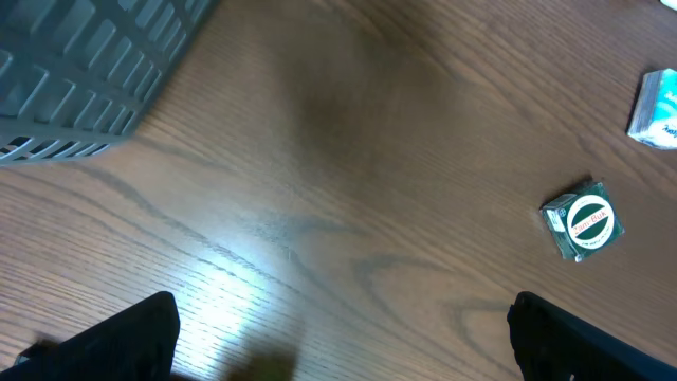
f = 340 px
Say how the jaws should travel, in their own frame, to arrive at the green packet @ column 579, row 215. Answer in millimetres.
245 millimetres to the right; 104 millimetres down; 234 millimetres forward
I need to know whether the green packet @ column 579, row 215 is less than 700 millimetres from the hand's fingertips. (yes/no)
yes
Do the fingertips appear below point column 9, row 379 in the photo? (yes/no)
no
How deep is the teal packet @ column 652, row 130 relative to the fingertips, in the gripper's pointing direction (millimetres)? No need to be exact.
279 millimetres
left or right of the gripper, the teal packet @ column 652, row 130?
right
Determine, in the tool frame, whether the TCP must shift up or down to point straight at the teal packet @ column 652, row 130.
down
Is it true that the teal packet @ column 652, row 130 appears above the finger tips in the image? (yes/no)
yes
